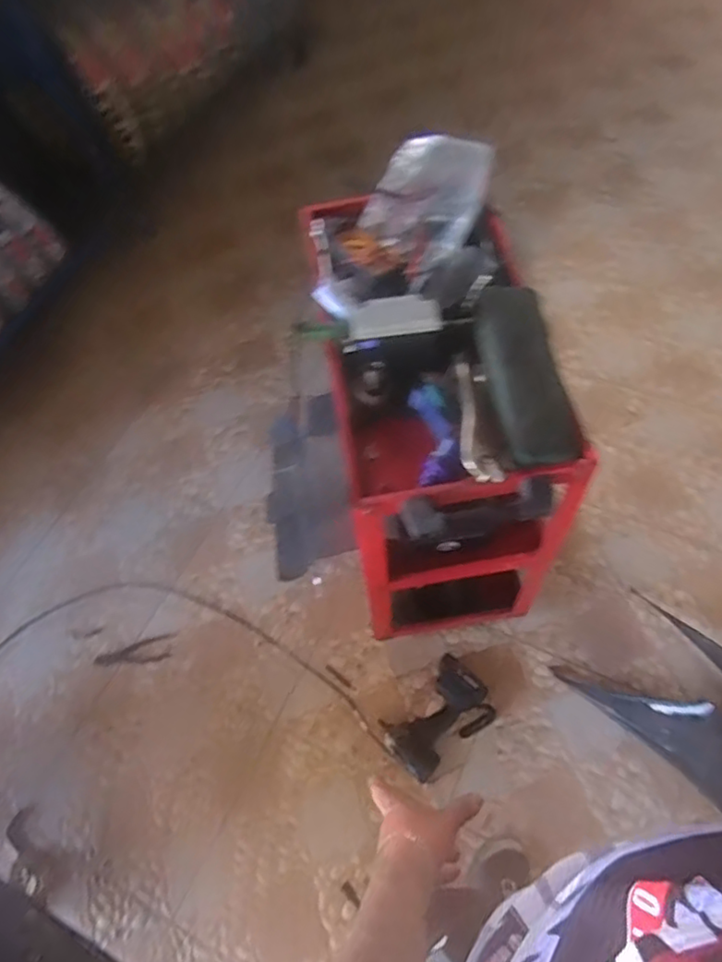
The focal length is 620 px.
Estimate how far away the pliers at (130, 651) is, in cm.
152.3
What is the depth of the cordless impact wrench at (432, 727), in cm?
134.2
